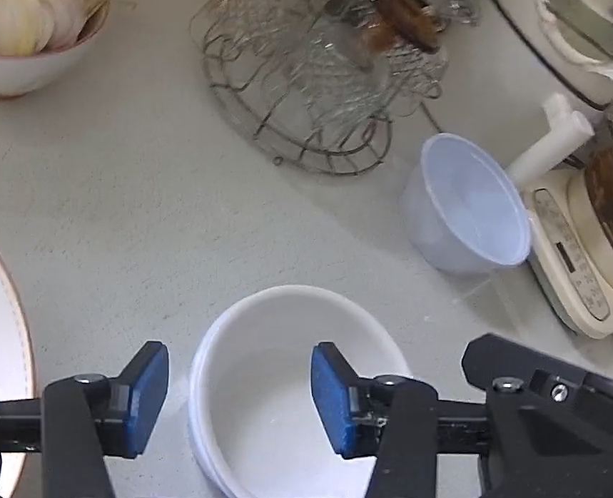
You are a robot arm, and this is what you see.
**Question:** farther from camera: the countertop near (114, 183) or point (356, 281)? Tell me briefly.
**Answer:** Between the countertop near (114, 183) and point (356, 281), the more distant from the lens is point (356, 281).

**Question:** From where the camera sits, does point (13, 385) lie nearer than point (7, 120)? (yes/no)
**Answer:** yes

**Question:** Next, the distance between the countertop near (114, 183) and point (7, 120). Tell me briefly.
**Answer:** The distance from the countertop near (114, 183) to point (7, 120) is 3.1 in.

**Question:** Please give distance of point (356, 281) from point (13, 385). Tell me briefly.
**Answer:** The real-world distance between point (356, 281) and point (13, 385) is approximately 9.2 in.

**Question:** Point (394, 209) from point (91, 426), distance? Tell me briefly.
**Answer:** As the crow flies, point (394, 209) to point (91, 426) is 14.0 in.

